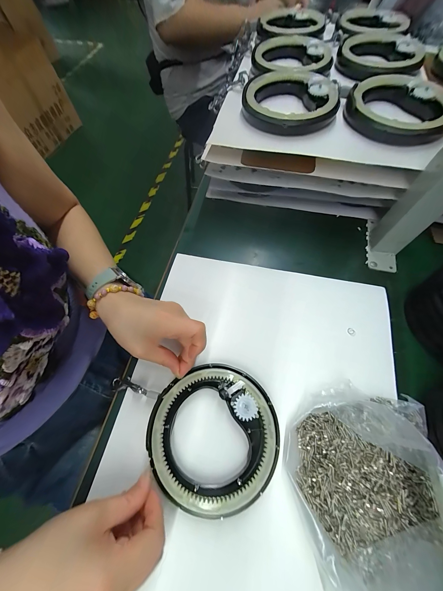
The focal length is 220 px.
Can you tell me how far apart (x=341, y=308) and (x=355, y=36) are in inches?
17.59

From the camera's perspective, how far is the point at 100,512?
0.580 feet

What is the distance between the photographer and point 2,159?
0.185 m

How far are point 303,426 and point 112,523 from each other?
18.4cm

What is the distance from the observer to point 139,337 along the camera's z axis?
226mm

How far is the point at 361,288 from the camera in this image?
314 mm

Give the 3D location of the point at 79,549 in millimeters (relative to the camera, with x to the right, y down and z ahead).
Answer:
(-97, 174, 153)

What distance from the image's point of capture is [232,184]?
0.365 metres

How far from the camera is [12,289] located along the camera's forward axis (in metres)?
0.159

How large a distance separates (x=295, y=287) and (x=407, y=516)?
0.823ft

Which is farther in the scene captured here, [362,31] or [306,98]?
[362,31]

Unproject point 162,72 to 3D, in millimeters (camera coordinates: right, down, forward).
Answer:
(-219, -829, 833)

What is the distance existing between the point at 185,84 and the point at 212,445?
3.514 ft

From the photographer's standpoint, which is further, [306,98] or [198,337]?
[306,98]

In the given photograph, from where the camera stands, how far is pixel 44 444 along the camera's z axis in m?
0.297

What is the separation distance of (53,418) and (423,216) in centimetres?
54.6

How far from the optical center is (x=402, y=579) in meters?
0.178

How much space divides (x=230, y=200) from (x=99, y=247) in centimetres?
23.0

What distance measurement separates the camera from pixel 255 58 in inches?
14.95

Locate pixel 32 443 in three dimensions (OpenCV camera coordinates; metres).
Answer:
(-0.248, 0.194, 0.294)

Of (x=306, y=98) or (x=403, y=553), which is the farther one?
(x=306, y=98)

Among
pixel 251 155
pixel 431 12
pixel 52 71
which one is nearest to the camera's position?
pixel 251 155

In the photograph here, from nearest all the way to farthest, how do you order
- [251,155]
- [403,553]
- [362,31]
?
[403,553] < [251,155] < [362,31]
